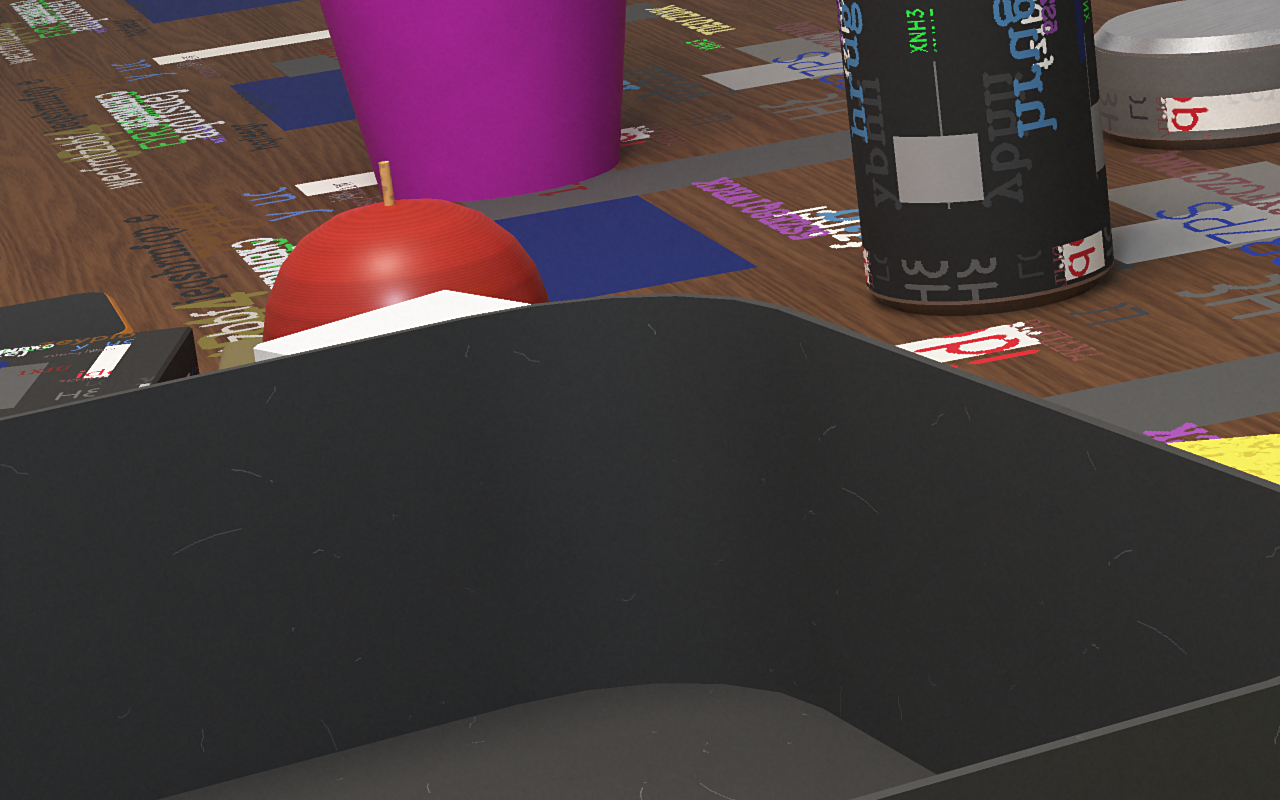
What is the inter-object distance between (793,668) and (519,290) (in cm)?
20.0

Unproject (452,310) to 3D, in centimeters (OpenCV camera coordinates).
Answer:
(-4.1, -2.0, 76.5)

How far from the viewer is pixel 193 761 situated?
0.629 metres

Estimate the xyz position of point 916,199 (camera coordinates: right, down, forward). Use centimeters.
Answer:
(7.1, -5.2, 90.6)

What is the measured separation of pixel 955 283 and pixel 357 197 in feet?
1.060

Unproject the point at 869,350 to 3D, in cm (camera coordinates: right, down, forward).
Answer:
(3.8, -0.8, 58.1)

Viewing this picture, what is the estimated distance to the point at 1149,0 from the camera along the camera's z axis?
137.0cm

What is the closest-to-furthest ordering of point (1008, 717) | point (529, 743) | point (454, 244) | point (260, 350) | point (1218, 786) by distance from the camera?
point (1218, 786)
point (1008, 717)
point (529, 743)
point (260, 350)
point (454, 244)

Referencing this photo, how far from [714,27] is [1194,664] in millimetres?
955

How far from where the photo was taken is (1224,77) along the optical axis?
1.069m

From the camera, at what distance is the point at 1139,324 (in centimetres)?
88.2

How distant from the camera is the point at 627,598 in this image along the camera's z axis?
0.651 meters

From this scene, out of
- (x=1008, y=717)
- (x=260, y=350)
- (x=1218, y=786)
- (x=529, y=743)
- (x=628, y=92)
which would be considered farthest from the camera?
(x=628, y=92)

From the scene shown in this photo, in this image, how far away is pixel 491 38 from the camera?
1123 mm

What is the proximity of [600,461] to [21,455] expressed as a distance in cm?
10.7

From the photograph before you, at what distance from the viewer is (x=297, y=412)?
625mm

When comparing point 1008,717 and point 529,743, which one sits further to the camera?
point 529,743

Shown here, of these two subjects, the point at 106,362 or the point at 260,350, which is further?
the point at 106,362

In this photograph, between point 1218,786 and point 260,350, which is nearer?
point 1218,786

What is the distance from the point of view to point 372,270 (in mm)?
801

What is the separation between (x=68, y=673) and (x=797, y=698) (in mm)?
131

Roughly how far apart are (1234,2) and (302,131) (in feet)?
1.218

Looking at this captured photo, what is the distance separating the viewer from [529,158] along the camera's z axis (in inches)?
44.93
